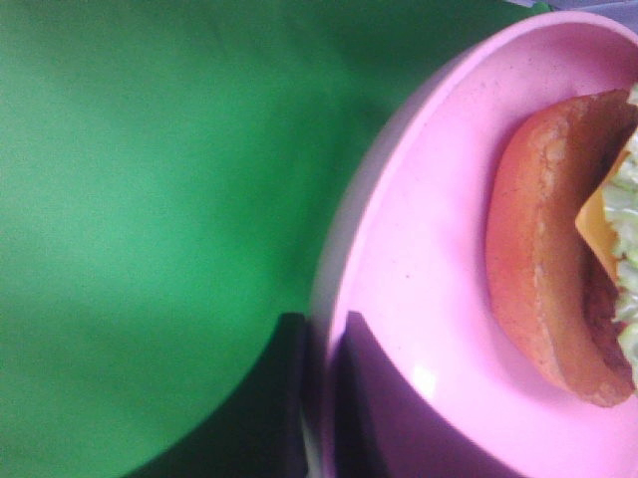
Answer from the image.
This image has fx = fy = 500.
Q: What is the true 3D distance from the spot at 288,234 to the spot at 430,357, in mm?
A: Somewhere around 105 mm.
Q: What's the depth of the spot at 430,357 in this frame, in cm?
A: Approximately 16 cm.
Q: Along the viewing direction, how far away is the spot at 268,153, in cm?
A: Somewhere near 23 cm.
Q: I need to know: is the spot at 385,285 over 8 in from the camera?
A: No
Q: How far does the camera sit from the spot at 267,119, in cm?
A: 23 cm.
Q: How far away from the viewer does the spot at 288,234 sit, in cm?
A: Depth: 25 cm.
